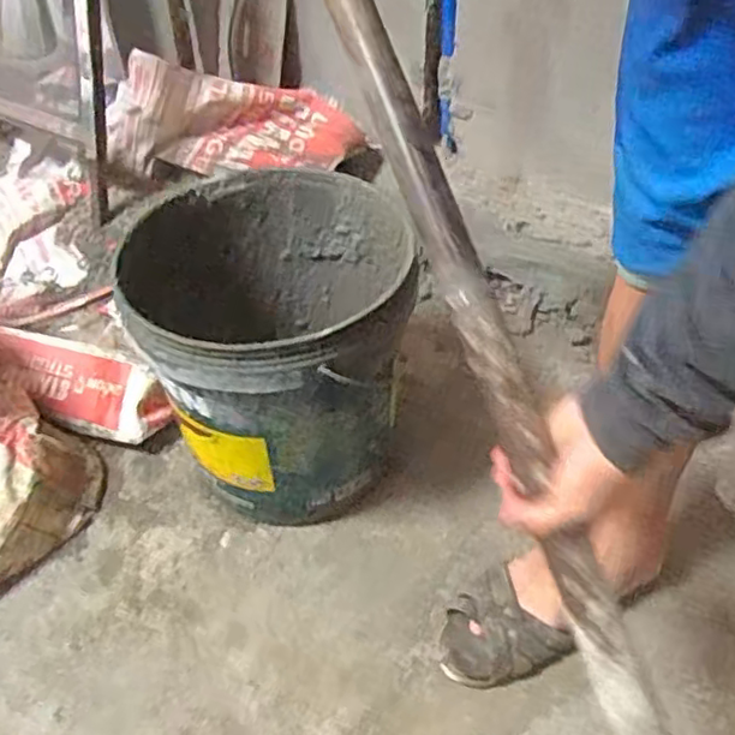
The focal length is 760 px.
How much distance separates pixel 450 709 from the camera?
2.485 ft

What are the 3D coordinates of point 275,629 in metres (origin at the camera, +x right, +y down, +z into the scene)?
(-0.100, 0.286, 0.824)

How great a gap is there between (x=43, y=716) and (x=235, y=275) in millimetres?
522

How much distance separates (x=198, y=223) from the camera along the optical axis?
2.881 ft

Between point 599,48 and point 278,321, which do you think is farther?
point 599,48

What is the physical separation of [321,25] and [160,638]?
1140 millimetres

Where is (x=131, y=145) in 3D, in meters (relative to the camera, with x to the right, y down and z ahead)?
(-0.421, -0.395, 1.352)

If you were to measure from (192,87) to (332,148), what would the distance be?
0.27m

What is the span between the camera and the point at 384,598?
33.30 inches

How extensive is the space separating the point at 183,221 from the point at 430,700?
1.901 ft

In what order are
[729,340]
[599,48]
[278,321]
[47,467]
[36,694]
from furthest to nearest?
[599,48], [278,321], [47,467], [36,694], [729,340]

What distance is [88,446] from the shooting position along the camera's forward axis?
37.85 inches

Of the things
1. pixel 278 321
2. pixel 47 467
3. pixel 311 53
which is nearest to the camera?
pixel 47 467

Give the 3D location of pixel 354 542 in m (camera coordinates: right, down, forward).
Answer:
(-0.015, 0.207, 0.896)

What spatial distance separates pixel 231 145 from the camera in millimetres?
1349

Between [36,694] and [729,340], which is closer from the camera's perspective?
[729,340]

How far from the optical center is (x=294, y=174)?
0.86 metres

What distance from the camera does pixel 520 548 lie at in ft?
2.88

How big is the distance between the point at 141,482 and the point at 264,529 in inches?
7.38

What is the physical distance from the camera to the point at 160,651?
811mm

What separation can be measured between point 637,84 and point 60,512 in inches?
30.29

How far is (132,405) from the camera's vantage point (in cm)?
95.7

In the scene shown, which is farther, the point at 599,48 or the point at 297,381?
the point at 599,48
